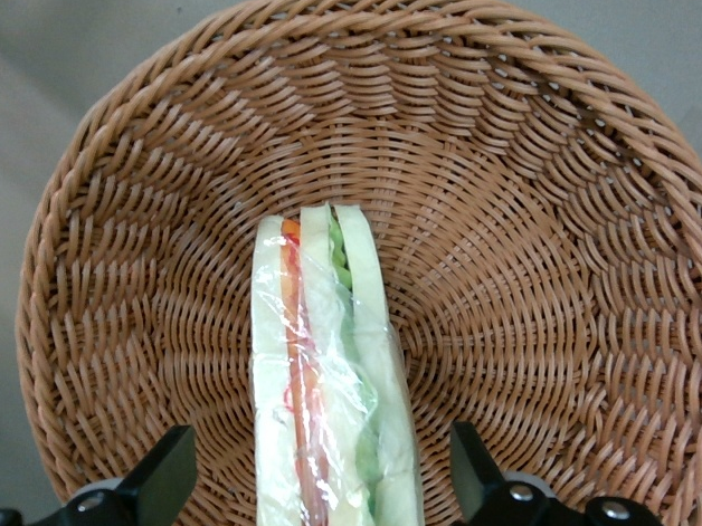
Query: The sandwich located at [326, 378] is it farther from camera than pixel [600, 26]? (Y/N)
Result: N
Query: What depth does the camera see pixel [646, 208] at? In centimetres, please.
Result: 16.1 cm
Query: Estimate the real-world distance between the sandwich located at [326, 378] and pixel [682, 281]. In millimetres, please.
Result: 137 mm
